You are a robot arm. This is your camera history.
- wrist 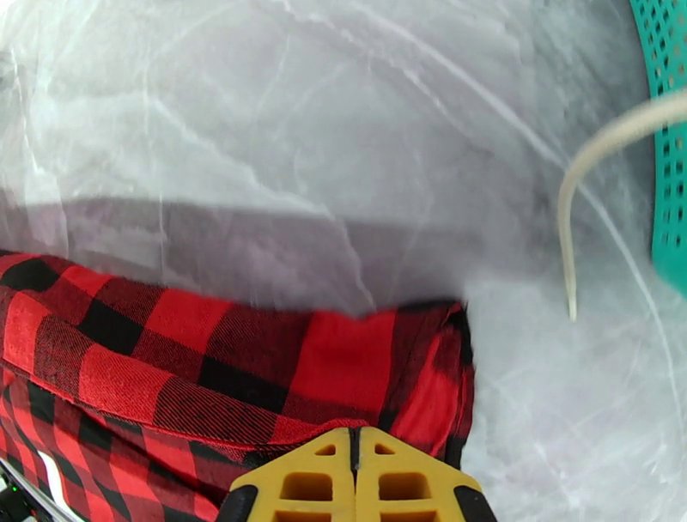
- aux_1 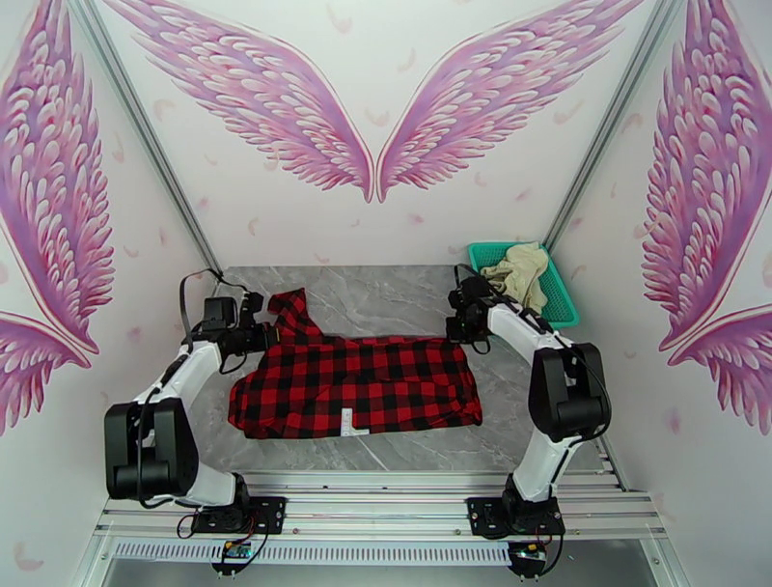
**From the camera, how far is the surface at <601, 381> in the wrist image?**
144 mm.

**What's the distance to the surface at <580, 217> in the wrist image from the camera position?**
140 mm.

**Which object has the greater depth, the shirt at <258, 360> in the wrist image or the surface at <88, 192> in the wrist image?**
The surface at <88, 192> in the wrist image.

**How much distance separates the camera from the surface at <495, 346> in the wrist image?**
150 mm.

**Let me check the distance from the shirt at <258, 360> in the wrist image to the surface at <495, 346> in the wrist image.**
104 mm.

